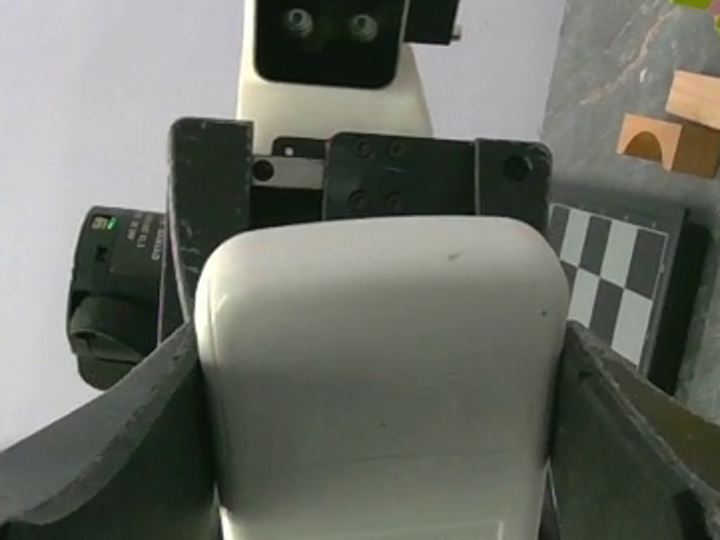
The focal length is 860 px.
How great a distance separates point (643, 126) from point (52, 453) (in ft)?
1.445

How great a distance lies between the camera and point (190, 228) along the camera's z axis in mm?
209

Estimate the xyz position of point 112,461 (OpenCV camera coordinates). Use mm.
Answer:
(-25, 19, 89)

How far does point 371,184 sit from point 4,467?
154 millimetres

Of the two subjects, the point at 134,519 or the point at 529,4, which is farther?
the point at 529,4

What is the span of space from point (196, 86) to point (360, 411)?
0.692 m

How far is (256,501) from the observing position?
125mm

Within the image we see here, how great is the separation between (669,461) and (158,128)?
73.3 centimetres

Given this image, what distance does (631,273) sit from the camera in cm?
47.2

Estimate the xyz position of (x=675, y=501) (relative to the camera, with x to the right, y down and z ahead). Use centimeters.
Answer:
(2.7, 2.0, 7.3)

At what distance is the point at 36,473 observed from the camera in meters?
0.085

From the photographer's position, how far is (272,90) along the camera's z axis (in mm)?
251

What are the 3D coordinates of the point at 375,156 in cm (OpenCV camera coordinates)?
(0.5, -3.1, 23.3)

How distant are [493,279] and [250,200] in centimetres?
13.2

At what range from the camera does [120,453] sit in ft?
0.296

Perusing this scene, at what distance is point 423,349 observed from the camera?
0.115 m

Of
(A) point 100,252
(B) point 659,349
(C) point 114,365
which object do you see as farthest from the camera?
(B) point 659,349

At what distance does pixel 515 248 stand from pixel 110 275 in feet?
0.706

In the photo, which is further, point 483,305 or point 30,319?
point 30,319

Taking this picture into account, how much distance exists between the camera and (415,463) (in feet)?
0.404

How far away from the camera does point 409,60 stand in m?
0.257

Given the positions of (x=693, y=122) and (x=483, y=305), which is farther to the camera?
(x=693, y=122)

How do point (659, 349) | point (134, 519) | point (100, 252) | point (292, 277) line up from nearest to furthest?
point (134, 519), point (292, 277), point (100, 252), point (659, 349)
